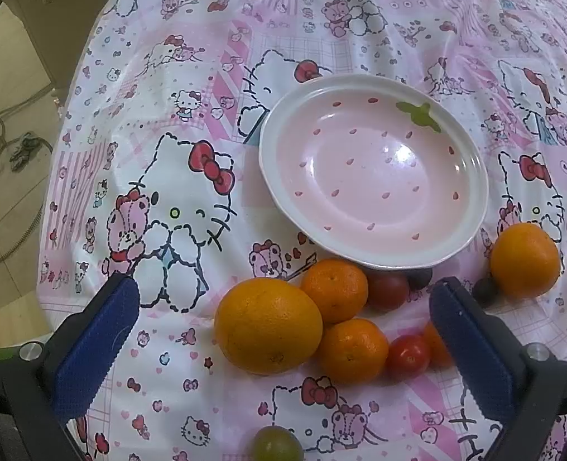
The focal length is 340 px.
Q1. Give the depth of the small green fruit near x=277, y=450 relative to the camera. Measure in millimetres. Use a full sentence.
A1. Along the camera's viewing axis, the small green fruit near x=277, y=450 is 165 mm out.

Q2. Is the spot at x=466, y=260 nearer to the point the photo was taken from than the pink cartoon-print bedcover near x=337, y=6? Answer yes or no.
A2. yes

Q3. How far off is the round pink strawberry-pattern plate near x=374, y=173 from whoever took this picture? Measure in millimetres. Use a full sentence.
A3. The camera is separated from the round pink strawberry-pattern plate near x=374, y=173 by 288 mm.

